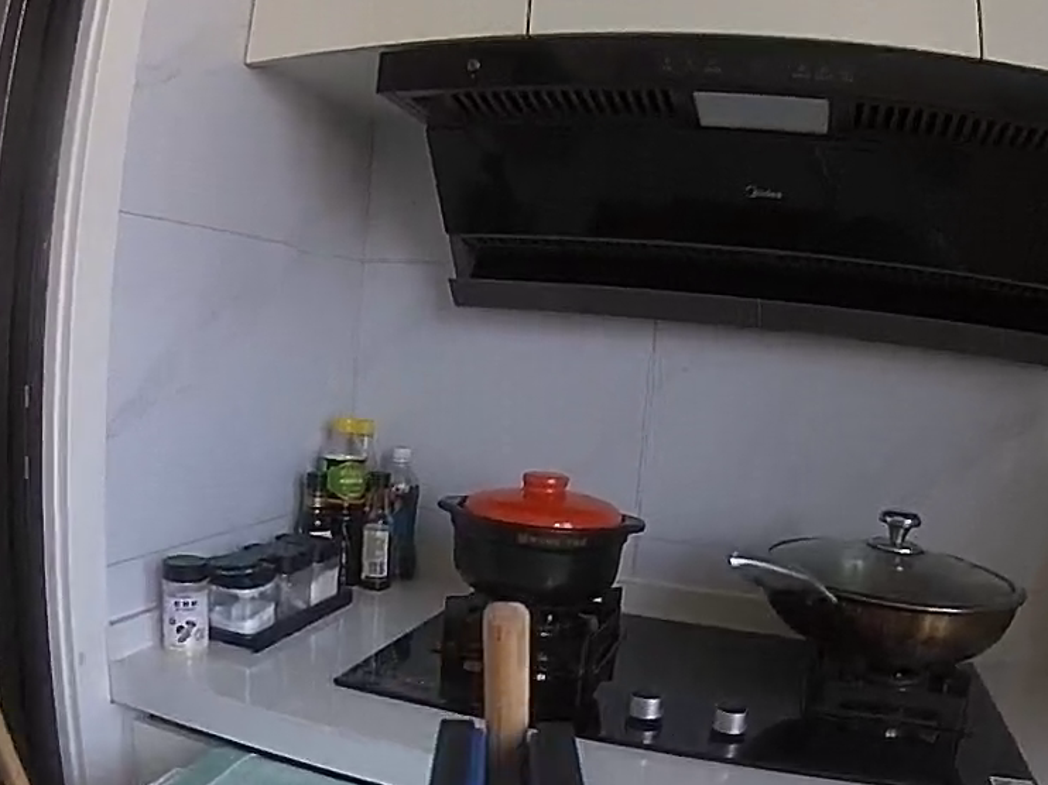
From where this photo was taken, how far away is the red-lidded pot?
98 centimeters
Would you say the red-lidded pot is wider than 10 centimeters?
Yep
